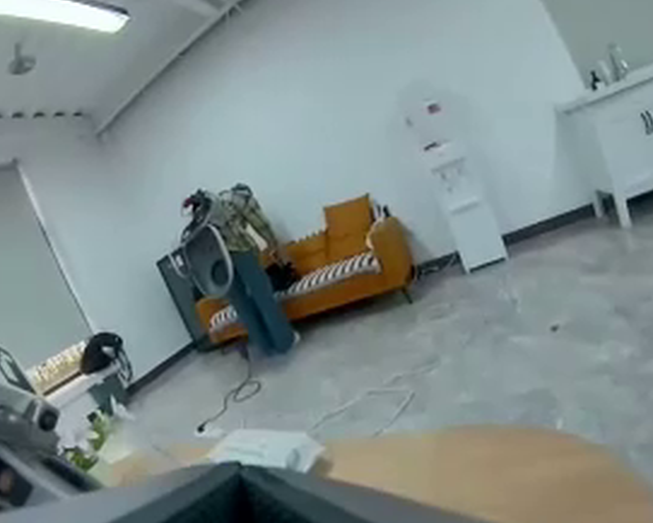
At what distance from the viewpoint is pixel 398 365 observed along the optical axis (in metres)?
1.686

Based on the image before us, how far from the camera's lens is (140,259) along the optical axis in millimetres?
3528

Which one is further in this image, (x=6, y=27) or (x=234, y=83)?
(x=234, y=83)

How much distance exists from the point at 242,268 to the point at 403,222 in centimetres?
130.9

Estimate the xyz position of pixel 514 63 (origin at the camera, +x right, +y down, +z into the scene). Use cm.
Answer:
(131.9, -134.2, 231.6)

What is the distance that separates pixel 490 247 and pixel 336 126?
1.429m

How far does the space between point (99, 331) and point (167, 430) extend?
5.088ft

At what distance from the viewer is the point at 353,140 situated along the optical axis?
279.2cm

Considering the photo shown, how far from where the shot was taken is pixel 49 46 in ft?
6.762

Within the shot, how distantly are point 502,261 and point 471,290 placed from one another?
41.8 centimetres

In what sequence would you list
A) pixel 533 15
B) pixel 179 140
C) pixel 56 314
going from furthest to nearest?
pixel 179 140, pixel 56 314, pixel 533 15

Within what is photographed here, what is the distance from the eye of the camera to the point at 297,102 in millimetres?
2824

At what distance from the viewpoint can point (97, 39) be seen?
2342 mm

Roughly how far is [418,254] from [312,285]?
35.84 inches

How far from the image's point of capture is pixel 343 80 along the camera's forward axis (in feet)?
8.798

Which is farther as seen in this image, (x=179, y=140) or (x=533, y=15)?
(x=179, y=140)

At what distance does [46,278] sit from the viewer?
2.658 meters

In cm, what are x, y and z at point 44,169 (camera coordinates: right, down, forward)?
(-265.4, -95.3, 281.2)

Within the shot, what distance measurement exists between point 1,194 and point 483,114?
397.7cm

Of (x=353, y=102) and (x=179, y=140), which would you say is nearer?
(x=353, y=102)

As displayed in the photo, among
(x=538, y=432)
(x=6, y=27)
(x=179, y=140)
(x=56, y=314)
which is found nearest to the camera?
(x=538, y=432)

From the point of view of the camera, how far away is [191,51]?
9.643ft

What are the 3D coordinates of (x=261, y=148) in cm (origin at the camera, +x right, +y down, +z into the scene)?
(-53.0, -97.0, 300.8)
